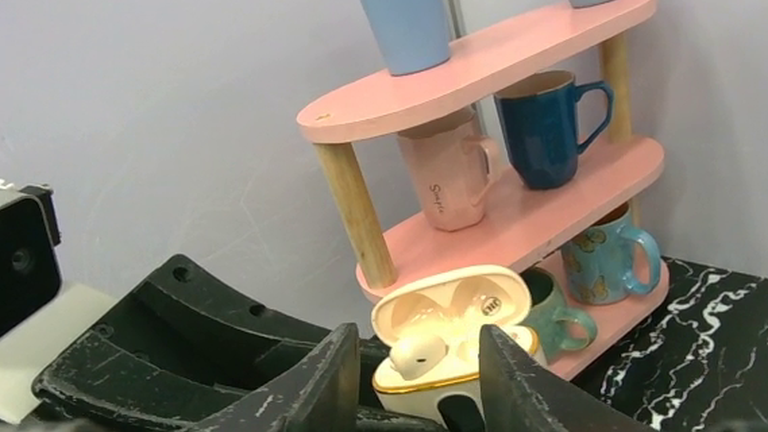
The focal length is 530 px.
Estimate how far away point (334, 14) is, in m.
0.671
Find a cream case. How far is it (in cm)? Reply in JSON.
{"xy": [429, 321], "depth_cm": 16.9}
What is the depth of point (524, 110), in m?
0.530
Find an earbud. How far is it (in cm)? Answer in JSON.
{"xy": [413, 355], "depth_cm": 15.8}
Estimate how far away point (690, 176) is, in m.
0.660
